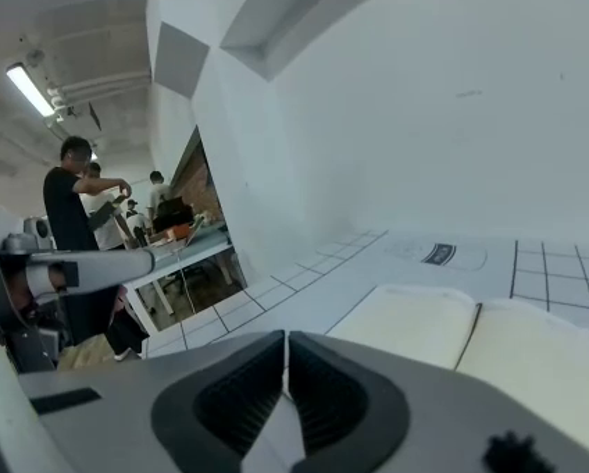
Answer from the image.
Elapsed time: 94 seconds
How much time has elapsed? 94 seconds have elapsed.
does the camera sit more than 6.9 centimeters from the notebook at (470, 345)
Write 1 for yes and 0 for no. 1
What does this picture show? It shows a close view past a dark gripper toward a white surface with black grid lines, with people standing in a room in the background.
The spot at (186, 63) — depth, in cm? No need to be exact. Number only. 62
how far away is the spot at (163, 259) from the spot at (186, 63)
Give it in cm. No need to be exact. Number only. 93
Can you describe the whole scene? A dark gripper is in the foreground, in front of an open book with blank pages on a white surface marked with black grid lines. White walls rise behind it. On the left, part of a robot arm is visible, and several people are standing near a table in a room with a bright ceiling light.
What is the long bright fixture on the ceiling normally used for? Lighting the room
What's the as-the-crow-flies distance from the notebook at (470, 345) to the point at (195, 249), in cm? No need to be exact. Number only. 116
